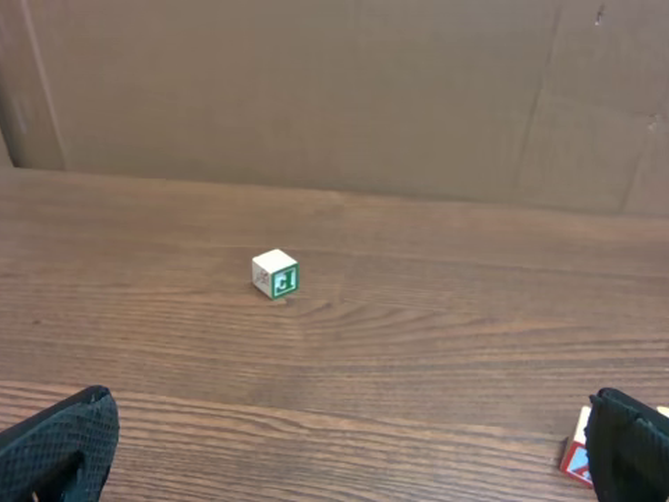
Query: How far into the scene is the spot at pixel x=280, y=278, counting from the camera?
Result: Depth: 0.400 metres.
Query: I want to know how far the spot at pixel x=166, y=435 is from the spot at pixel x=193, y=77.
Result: It comes to 0.468 metres.
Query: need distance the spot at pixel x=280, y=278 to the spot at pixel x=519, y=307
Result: My estimate is 0.217 metres.
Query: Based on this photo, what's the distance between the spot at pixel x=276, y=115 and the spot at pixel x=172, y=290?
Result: ~0.292 metres
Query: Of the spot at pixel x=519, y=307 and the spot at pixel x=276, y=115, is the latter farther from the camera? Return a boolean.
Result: true
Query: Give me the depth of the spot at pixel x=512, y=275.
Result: 0.453 metres, roughly.
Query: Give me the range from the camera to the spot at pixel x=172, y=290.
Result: It's roughly 0.418 metres from the lens.
